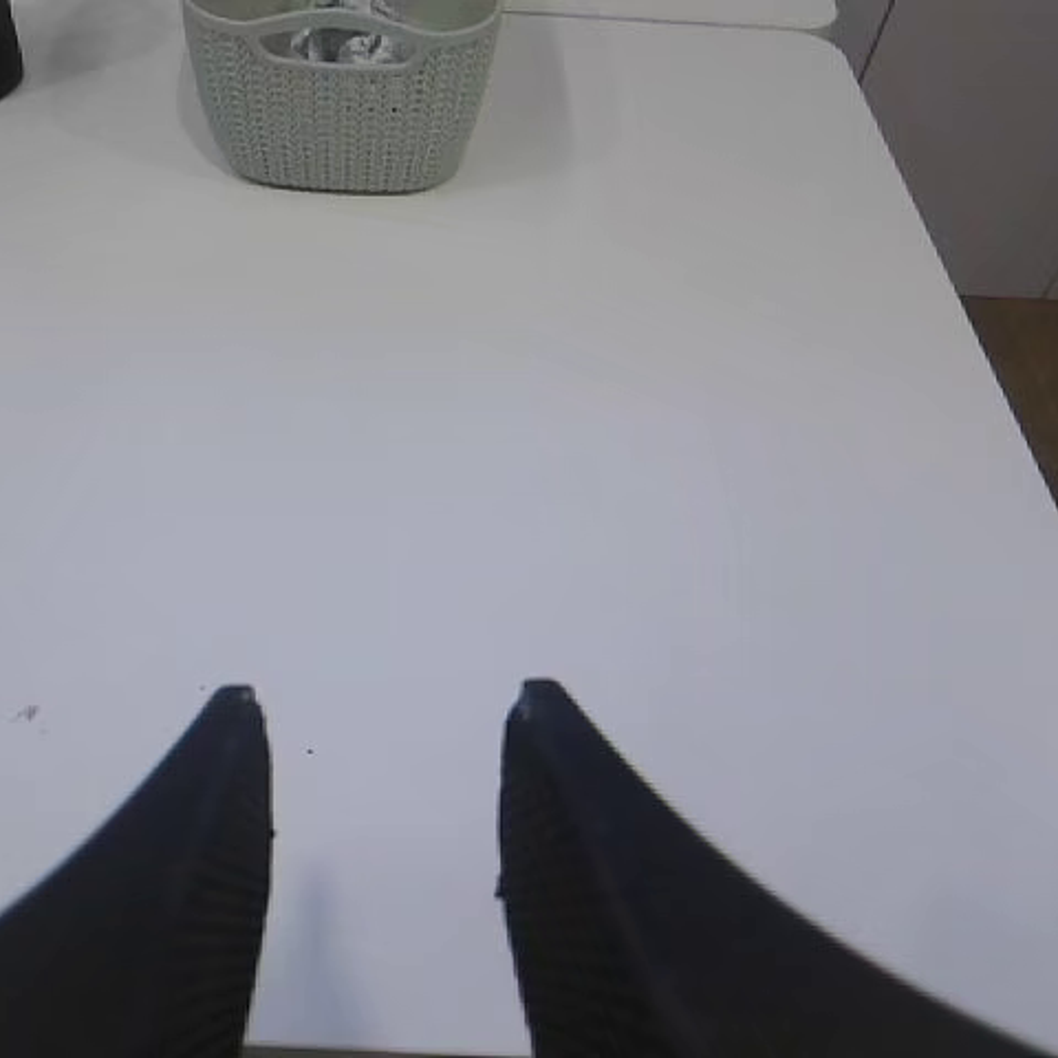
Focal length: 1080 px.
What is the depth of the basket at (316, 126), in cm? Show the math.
Actual size ≈ 13.4 cm
Edge pixels: (201, 96), (481, 96)
Apparent size = 481 − 201 = 280 px
Distance = focal length × actual size / apparent size = 1080 × 13.4 / 280 = 51.7 cm
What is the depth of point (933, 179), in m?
1.43
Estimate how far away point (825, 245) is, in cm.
53.9
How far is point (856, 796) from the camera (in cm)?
35.4
